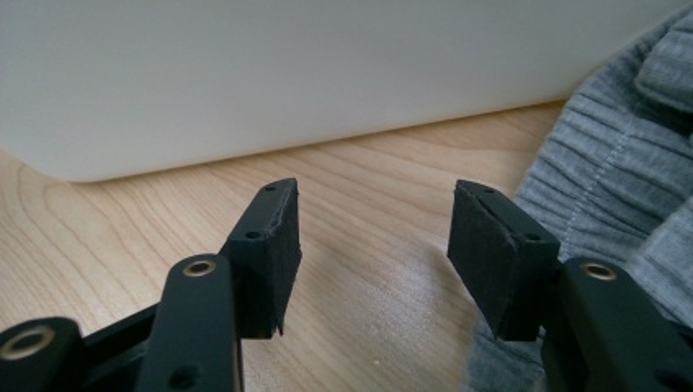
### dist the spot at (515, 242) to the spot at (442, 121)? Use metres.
0.087

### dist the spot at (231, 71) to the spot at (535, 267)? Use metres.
0.090

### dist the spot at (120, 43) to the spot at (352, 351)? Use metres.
0.101

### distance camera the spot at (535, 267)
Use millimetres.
69

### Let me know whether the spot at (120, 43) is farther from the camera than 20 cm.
no

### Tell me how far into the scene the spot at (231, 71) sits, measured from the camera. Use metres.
0.100

